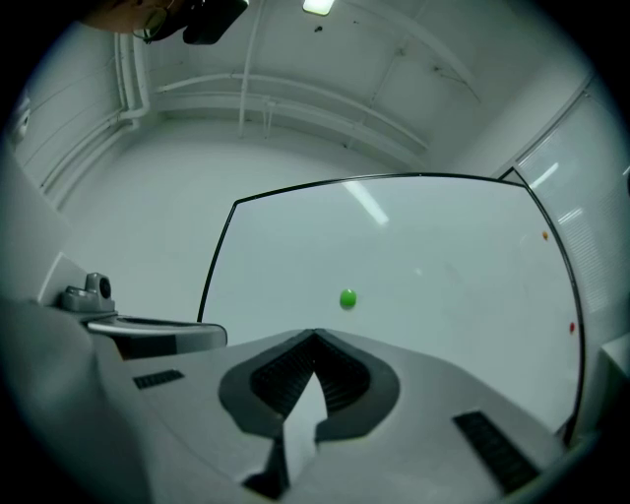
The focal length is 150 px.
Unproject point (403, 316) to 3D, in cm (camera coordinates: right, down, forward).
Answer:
(15.3, 11.2, 23.2)

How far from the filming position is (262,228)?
39.9cm

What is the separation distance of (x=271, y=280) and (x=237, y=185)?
978 millimetres

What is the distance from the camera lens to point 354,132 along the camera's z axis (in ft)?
4.74

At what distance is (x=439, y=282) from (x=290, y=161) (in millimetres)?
1473

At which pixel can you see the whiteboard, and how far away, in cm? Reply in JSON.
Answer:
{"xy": [452, 265], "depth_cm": 24.4}

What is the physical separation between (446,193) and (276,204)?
1.636 ft

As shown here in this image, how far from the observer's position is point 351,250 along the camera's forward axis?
0.31m

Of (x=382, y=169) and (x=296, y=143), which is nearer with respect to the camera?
(x=296, y=143)

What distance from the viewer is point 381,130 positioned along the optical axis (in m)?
1.56

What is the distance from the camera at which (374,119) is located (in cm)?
144.7

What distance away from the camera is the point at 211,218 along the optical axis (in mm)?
798

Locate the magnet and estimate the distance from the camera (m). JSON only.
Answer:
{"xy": [347, 299], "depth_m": 0.268}

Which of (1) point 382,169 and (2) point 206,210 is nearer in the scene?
(2) point 206,210

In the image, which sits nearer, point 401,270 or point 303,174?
point 401,270

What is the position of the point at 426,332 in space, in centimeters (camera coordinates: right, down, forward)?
(19.3, 13.8, 20.8)

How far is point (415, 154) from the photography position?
1.76m

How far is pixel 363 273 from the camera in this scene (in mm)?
284

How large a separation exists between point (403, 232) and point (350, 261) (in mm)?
136
